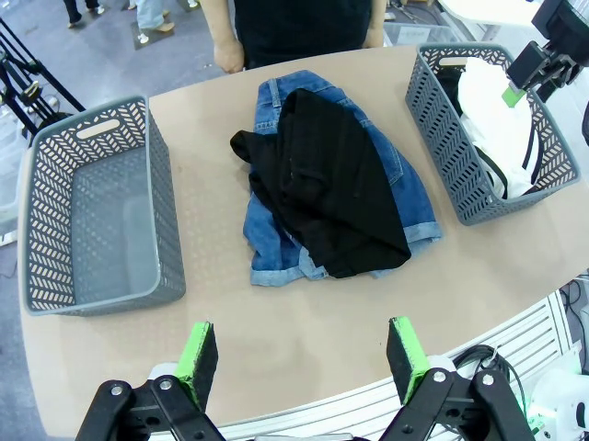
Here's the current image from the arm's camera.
Input: Give your best guess for how wide the black garment located at 317,175 is. Use m.
Output: 0.171 m or so.
Input: Measure the black garment located at 317,175 for me, longest side. Use m.
Output: About 0.268 m.
Input: What's the depth of the grey basket located at 455,156 in this frame? Use m.
Output: The grey basket located at 455,156 sits about 0.468 m away.
